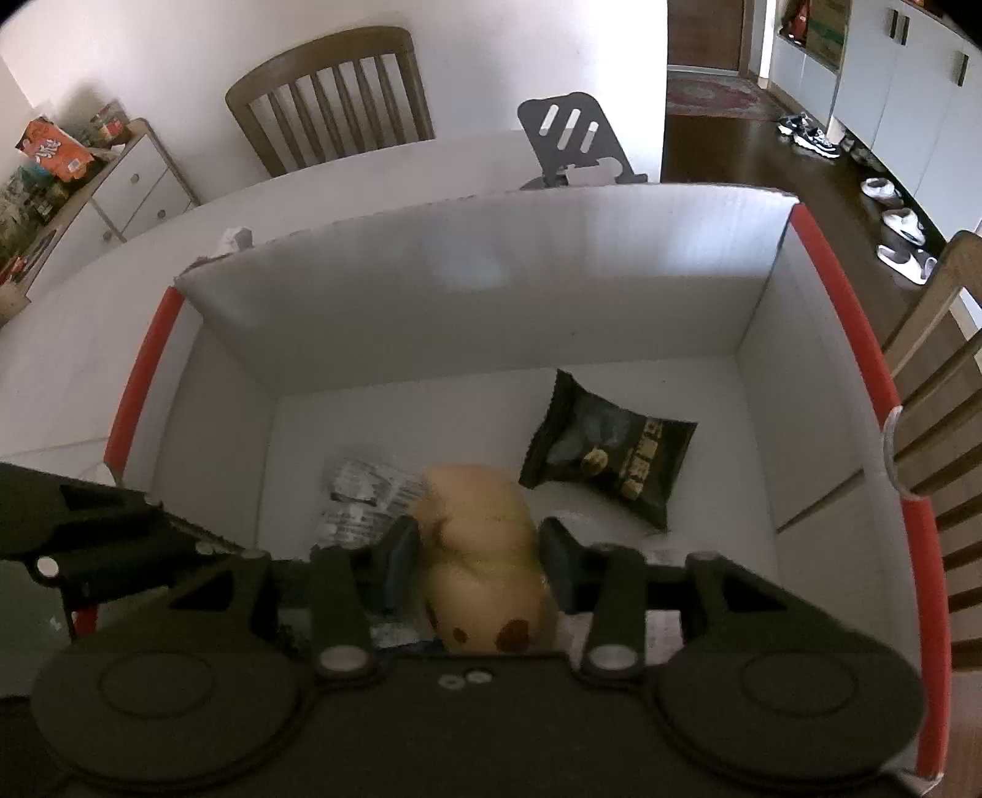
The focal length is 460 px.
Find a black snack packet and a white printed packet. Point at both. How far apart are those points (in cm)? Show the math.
Black snack packet: pixel (614, 448), depth: about 18.4 cm
White printed packet: pixel (361, 491), depth: about 21.3 cm
Offset in the image plane: about 11.5 cm
Depth offset = 21.3 - 18.4 = 2.9 cm
Distance = sqrt(offset in the image plane^2 + depth offset^2) = sqrt(11.5^2 + 2.9^2) = 11.9 cm
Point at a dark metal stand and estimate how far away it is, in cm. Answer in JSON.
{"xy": [571, 140], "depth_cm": 24.5}
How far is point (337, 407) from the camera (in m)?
0.253
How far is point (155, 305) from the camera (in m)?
0.358
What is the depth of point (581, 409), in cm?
19.4
